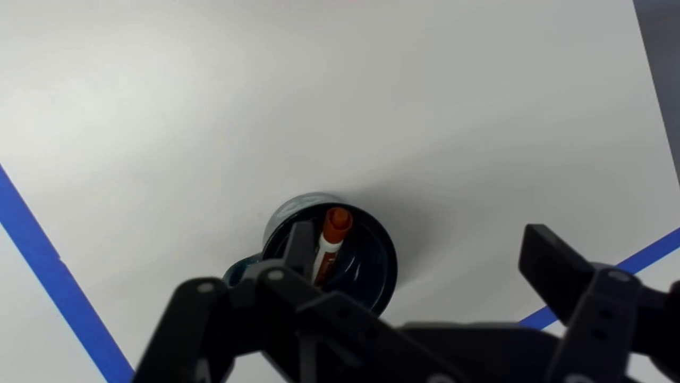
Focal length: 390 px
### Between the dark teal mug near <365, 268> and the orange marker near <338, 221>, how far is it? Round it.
7 centimeters

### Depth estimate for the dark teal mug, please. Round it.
31 centimeters

